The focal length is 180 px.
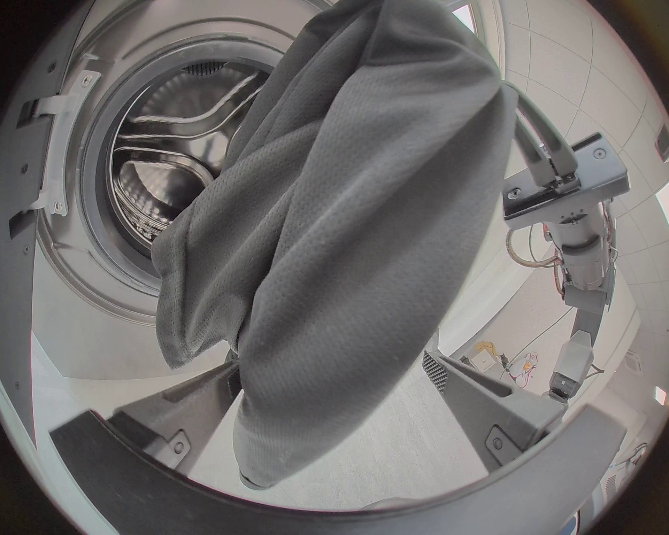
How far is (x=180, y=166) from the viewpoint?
291 mm

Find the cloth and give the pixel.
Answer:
(348, 230)

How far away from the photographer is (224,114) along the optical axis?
10.68 inches

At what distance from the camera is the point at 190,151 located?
0.279 m

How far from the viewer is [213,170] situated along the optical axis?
339mm

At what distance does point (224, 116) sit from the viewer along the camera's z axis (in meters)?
0.273

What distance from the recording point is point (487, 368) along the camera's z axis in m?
1.672

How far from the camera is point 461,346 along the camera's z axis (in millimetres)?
1412
